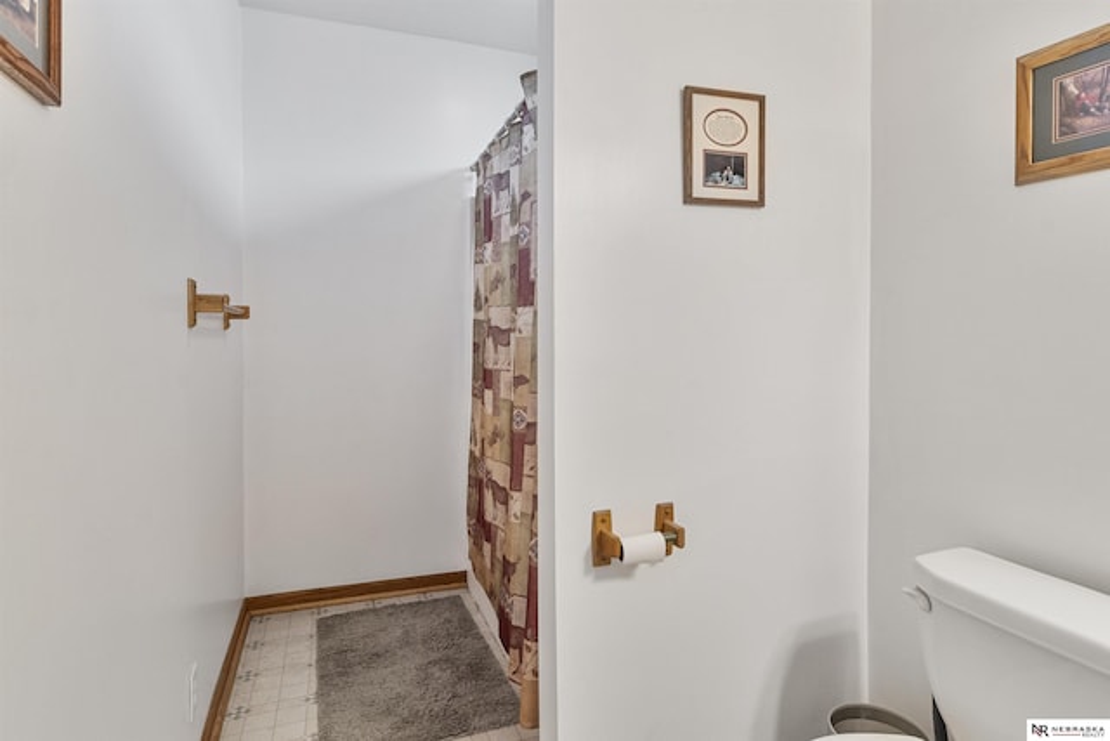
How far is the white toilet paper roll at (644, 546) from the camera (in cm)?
123.4
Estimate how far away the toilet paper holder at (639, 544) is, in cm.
125.6
